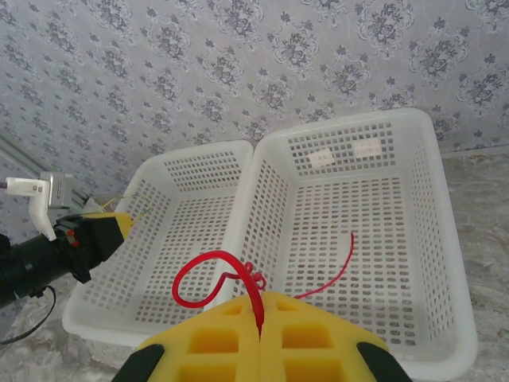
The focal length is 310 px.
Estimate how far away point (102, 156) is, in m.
0.720
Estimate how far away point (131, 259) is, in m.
0.571
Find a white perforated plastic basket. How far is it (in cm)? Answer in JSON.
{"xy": [126, 305], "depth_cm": 54.2}
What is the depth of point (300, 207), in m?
0.540
